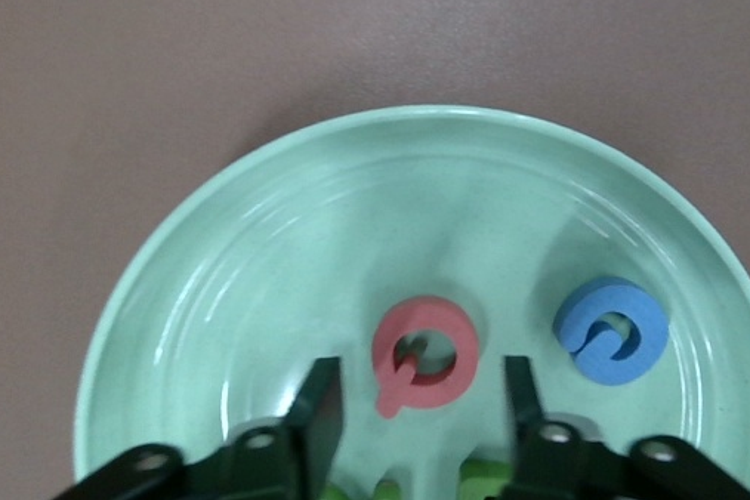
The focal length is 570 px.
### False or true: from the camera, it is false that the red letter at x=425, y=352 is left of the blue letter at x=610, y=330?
false

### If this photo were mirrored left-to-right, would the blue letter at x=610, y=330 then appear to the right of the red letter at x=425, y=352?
no

